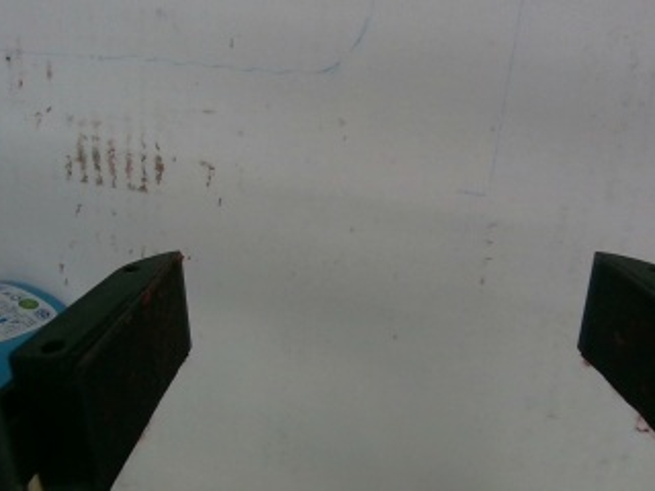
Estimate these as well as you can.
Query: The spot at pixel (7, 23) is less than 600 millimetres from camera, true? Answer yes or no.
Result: Yes
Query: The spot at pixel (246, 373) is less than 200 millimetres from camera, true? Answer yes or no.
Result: No
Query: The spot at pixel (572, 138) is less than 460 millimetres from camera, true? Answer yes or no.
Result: Yes
